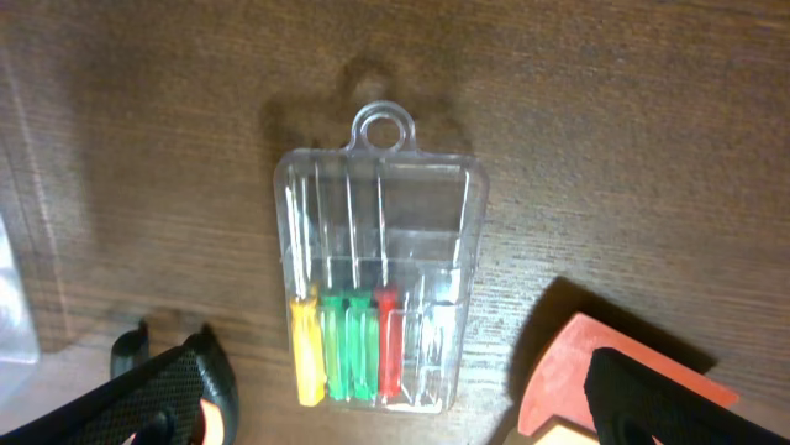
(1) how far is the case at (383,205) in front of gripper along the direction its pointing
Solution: 2.8 inches
